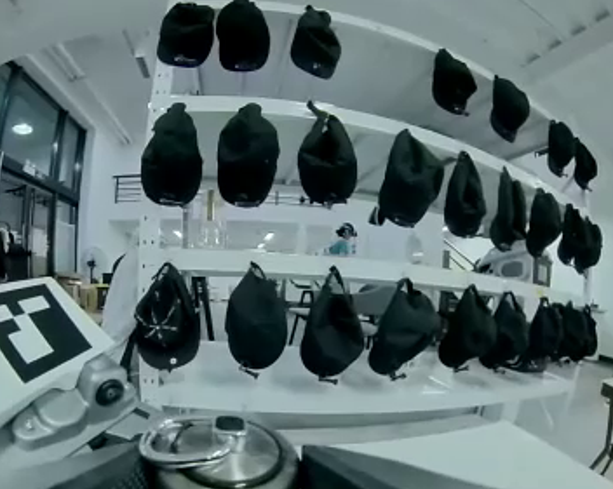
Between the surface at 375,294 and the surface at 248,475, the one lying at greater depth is the surface at 375,294.
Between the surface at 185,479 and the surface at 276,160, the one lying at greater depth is the surface at 276,160.
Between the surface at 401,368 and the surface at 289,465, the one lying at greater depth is the surface at 401,368.
